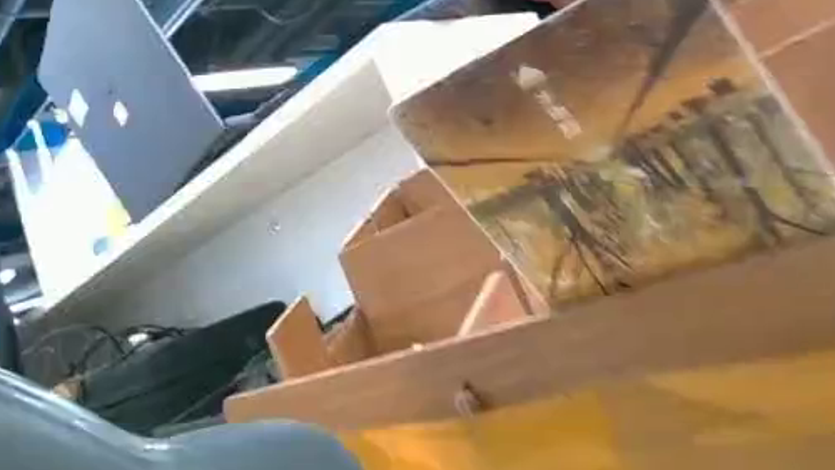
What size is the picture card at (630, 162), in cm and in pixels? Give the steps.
True size ≈ 5.2 cm
Edges: (493, 242), (772, 80)
Size in the image = √((772 - 493)² + (242 - 80)²) = 323 px
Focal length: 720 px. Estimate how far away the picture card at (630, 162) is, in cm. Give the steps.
Depth = focal length × true size / size in the image = 720 × 5.2 / 323 = 11.6 cm
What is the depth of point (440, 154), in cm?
12.4
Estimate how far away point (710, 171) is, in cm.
10.5
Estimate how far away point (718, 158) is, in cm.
10.3
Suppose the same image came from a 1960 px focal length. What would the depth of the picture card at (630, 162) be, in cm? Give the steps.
Depth = focal length × true size / size in the image = 1960 × 5.2 / 323 = 31.6 cm
